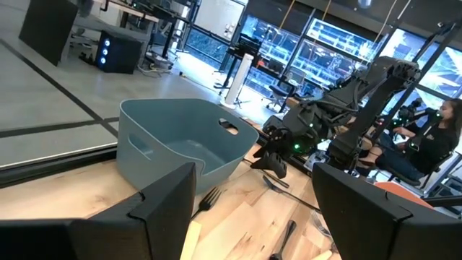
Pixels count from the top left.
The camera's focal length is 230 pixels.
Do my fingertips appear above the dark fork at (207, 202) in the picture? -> Yes.
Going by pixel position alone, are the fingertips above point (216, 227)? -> Yes.
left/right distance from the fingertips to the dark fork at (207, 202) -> Maybe 5.9 cm left.
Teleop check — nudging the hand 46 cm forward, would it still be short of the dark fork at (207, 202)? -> no
